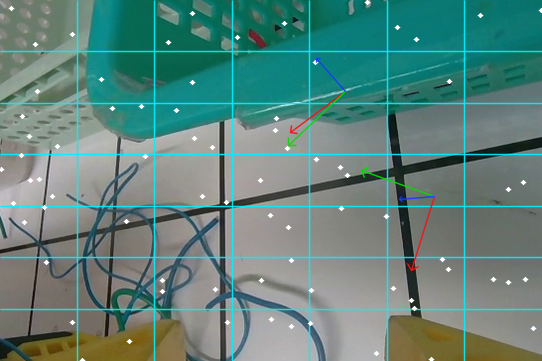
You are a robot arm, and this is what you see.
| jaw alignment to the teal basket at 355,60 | right: 1.3 cm, up: 6.2 cm |
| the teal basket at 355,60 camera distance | 7.2 cm |
